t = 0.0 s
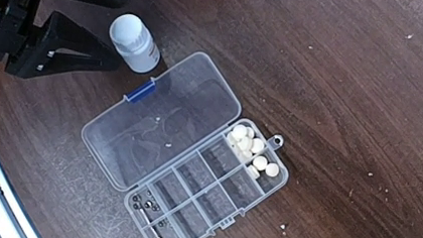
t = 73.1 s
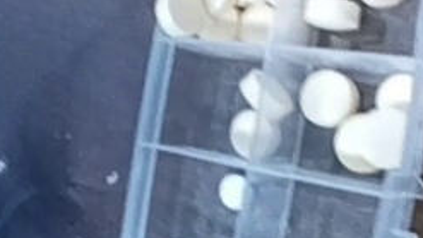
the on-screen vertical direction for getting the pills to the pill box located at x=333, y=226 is down
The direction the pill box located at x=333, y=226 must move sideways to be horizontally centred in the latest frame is left.
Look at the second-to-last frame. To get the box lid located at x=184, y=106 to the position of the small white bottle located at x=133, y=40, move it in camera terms 41 mm to the left, 53 mm up and 36 mm back.
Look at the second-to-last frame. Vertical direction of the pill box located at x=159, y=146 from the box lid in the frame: down
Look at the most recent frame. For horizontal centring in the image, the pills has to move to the left.
